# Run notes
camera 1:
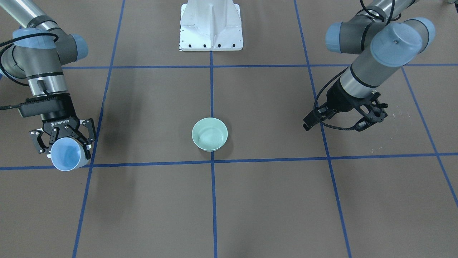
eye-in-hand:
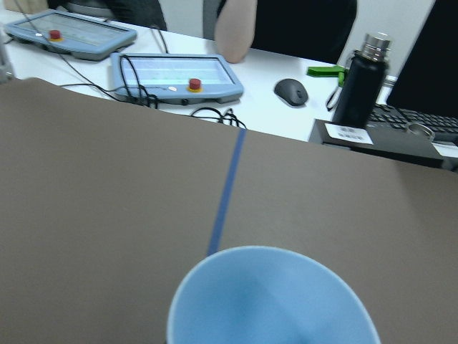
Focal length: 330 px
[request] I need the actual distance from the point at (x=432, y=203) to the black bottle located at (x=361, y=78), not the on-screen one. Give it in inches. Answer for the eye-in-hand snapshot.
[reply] Just about 9.5in.
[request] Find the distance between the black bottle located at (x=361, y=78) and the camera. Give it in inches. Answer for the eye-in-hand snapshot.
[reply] Depth: 22.9in.
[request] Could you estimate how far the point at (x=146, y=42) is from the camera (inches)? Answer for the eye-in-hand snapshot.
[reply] The point at (x=146, y=42) sits about 39.3in away.
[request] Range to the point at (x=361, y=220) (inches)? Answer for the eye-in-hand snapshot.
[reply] 17.3in.
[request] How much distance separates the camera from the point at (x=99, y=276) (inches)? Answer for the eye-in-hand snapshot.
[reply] It's roughly 12.8in from the lens.
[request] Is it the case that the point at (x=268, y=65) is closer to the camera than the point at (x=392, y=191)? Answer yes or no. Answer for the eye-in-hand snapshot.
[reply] No.
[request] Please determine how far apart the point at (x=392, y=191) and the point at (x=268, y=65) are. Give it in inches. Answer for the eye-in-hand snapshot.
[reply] I'd say 25.4in.
